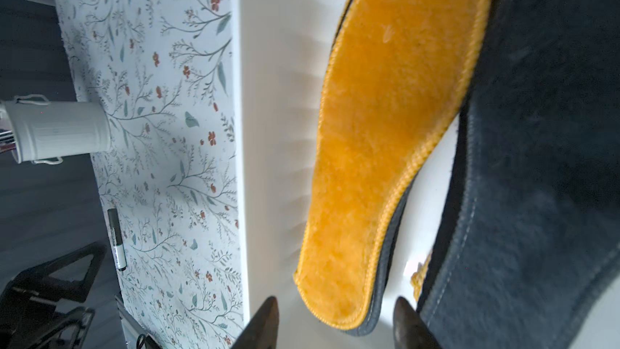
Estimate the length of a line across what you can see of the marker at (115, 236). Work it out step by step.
Actual size ≈ 14.3 cm
Opposite edges: (110, 208), (122, 270)
Apparent size = sqrt((122 - 110)^2 + (270 - 208)^2) = 63 px
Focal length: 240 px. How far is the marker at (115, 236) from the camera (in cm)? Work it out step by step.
Distance from the camera = focal length * actual size / apparent size = 240 * 14.3 / 63 = 54.5 cm
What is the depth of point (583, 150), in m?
0.091
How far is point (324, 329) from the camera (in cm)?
22.5
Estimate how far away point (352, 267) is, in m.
0.160
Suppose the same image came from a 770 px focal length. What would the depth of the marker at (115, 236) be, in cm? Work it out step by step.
Distance from the camera = focal length * actual size / apparent size = 770 * 14.3 / 63 = 174.8 cm
